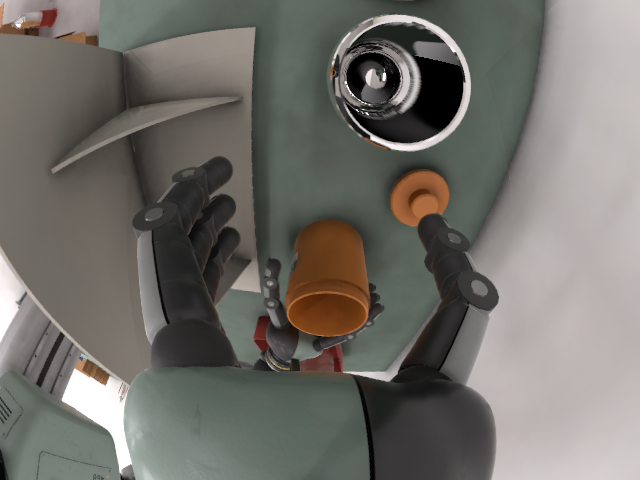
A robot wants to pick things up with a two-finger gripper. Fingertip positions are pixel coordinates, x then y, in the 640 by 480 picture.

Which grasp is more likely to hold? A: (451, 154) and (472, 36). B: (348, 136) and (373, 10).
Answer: B

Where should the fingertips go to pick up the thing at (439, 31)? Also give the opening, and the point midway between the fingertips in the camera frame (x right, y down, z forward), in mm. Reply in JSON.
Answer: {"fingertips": [[364, 116], [371, 38]], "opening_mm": 90, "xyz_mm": [51, -172, 216]}

